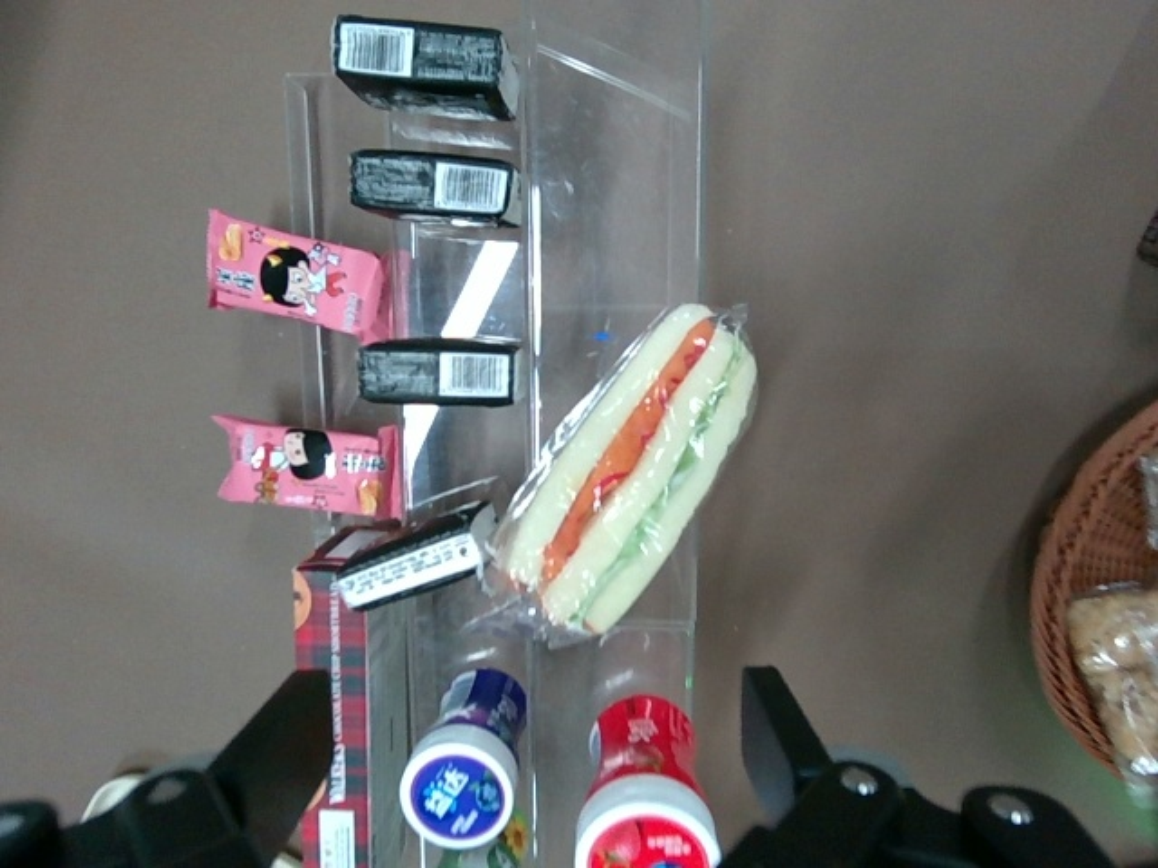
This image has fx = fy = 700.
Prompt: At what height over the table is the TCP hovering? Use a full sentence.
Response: The fingertips are 32.0cm off the table.

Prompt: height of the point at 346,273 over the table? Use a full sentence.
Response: The point at 346,273 is 6.8cm above the table.

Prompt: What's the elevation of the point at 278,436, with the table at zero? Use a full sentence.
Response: Relative to the table, the height of the point at 278,436 is 6.8cm.

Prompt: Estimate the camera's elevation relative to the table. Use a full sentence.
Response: The lens's height over the table is 46.4cm.

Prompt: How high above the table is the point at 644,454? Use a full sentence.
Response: The point at 644,454 is 21.6cm above the table.

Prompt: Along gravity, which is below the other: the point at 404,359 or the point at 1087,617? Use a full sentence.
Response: Of the point at 404,359 and the point at 1087,617, the point at 1087,617 is lower.

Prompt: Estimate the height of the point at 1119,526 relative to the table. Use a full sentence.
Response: The point at 1119,526 is 2.0cm above the table.

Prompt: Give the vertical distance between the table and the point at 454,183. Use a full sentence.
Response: Measured up from the table, the point at 454,183 is at 14.6cm.

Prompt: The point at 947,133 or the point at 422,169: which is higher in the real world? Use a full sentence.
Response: The one that's higher is the point at 422,169.

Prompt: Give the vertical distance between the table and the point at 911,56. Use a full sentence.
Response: The point at 911,56 is 0.0cm above the table.

